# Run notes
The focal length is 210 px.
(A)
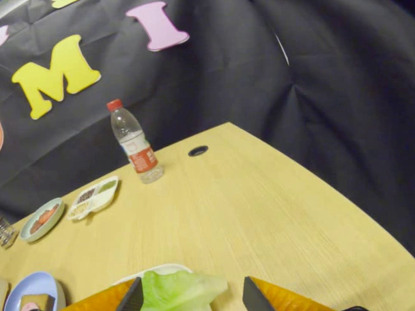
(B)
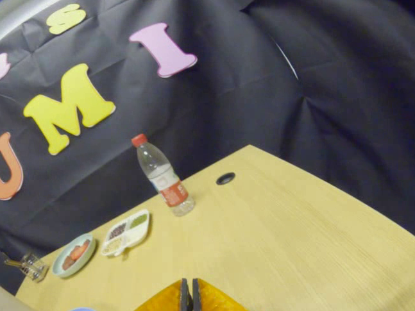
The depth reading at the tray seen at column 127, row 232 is 0.48 m.
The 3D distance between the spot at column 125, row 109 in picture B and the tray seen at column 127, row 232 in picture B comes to 0.53 m.
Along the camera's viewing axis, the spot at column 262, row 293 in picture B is 0.19 m out.
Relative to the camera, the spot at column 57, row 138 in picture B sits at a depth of 0.69 m.
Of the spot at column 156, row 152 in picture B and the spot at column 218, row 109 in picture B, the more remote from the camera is the spot at column 218, row 109 in picture B.
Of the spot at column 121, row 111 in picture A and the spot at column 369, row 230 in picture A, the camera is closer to the spot at column 369, row 230 in picture A.
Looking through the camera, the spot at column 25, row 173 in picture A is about 0.67 m away.
